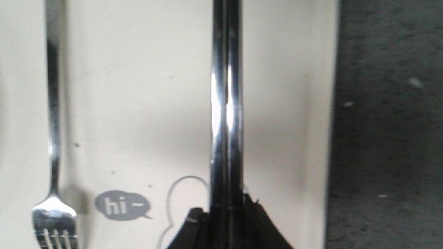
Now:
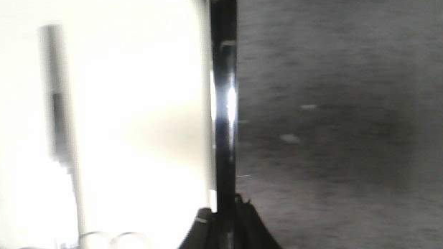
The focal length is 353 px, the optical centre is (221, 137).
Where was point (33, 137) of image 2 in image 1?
[130, 70]
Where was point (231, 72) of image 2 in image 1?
moved
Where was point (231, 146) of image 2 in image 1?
moved
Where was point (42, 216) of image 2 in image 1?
[134, 158]
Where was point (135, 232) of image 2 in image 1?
hidden
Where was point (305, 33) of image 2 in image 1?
out of view
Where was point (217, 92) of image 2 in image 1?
moved
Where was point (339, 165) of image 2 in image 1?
out of view
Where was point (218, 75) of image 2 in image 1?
moved
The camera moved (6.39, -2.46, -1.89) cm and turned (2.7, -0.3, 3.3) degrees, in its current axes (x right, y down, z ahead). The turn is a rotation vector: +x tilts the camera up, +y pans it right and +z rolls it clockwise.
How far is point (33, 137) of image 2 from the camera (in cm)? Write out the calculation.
In image 1: (130, 70)
Lens distortion: small
Without the rotation = (130, 70) rotated by (-2.7, 0.3, -3.3) degrees = (129, 92)
Parallax in x = 129 - 33 = 96 px
Pixels from centre = 129 - 221 = -92 px
Depth = (focal length * move right - pixels from centre * move ahead) / parallax = (353 * 6.39 - (-92) * (-1.89)) / 96 = (2255.67 - 173.88) / 96 = 2081.79 / 96 = 21.7 cm
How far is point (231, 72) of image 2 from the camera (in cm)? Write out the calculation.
In image 1: it moved, so can't triangulate
Depth by eye ≈ 8.7 cm
